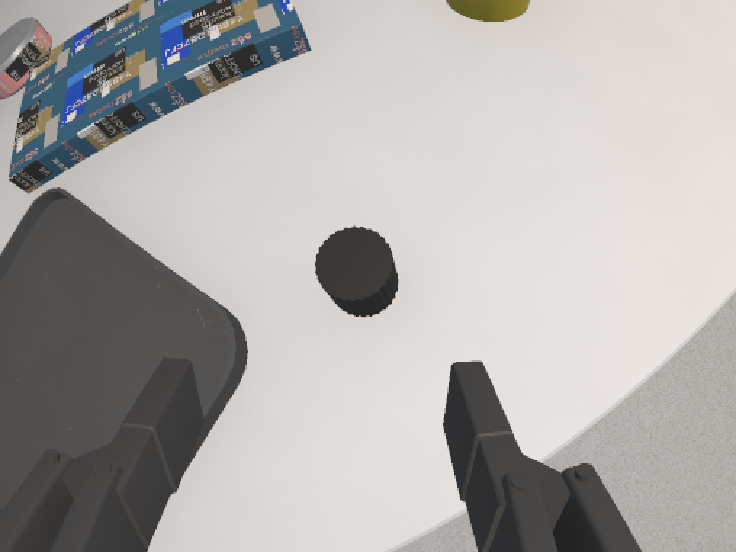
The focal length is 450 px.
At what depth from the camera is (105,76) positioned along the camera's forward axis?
24.5cm

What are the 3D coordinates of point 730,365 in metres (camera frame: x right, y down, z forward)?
(0.845, 0.217, 0.792)

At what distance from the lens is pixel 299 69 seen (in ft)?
0.81

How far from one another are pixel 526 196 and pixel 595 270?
4.7 centimetres

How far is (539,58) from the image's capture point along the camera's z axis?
0.22m

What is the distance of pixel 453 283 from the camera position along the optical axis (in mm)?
192

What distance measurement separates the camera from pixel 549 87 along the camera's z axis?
217 mm

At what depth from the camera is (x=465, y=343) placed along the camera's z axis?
18.3cm

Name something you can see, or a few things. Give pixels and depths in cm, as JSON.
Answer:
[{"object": "cap", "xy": [357, 270], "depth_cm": 17.0}, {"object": "box", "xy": [153, 61], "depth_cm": 24.0}, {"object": "tray", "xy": [73, 346], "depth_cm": 20.6}, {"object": "can", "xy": [13, 58], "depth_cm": 27.7}]

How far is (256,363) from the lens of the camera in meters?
0.19

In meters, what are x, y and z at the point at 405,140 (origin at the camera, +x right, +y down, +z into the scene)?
(0.019, -0.068, 0.218)

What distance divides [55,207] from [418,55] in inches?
9.77

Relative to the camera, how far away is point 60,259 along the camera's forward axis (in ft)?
0.74

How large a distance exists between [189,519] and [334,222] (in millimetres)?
156

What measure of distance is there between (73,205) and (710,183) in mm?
371
